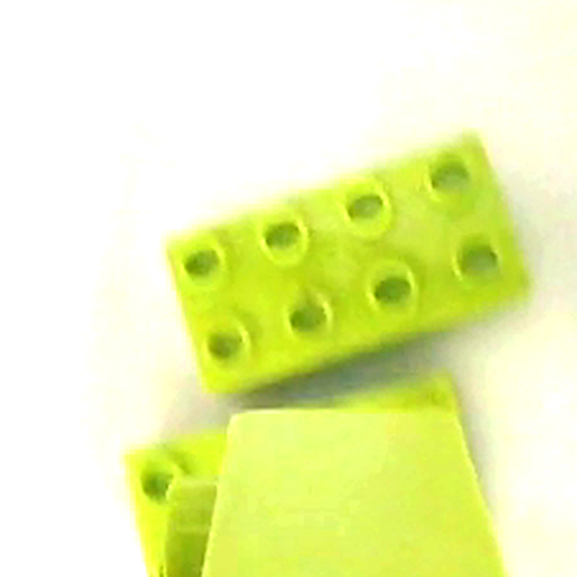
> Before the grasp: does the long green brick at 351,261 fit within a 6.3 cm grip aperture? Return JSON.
{"result": true}
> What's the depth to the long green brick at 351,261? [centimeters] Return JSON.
{"result_cm": 18.4}
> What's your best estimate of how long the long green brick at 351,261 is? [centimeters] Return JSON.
{"result_cm": 6.4}
